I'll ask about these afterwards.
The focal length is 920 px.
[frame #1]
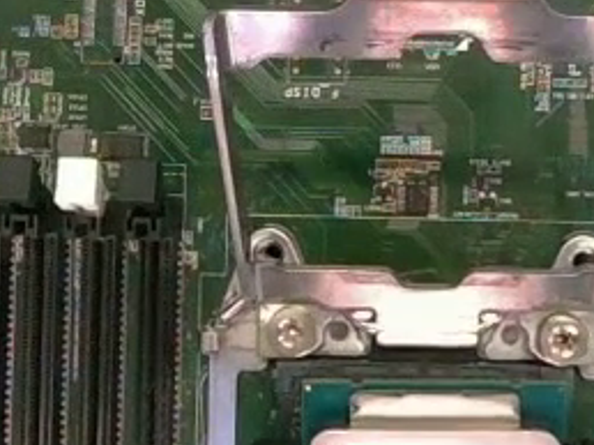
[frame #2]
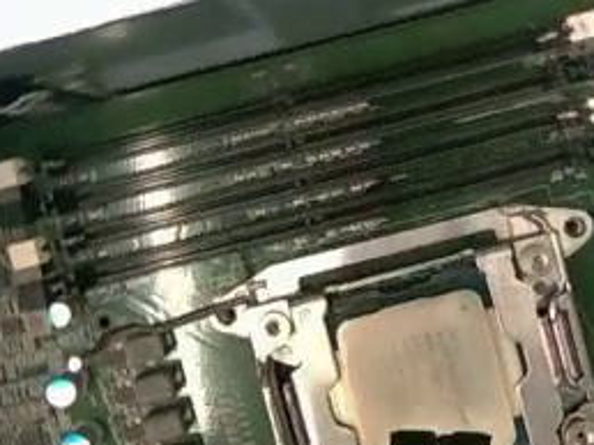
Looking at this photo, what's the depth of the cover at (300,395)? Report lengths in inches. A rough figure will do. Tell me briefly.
The camera is 9 inches from the cover at (300,395).
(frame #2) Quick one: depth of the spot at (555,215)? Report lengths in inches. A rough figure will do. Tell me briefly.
The camera is 9 inches from the spot at (555,215).
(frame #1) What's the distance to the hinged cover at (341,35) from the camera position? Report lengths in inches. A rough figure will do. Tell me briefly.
6 inches, roughly.
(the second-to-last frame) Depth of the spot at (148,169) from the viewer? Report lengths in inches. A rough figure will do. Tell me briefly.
Roughly 6 inches from the viewpoint.
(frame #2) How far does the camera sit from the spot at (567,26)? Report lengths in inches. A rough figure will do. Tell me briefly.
The spot at (567,26) sits about 8 inches away.
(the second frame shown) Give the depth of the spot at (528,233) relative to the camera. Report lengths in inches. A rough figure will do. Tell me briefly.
I'd estimate 9 inches.
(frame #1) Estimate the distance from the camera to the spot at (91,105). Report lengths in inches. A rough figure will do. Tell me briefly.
Close to 7 inches.
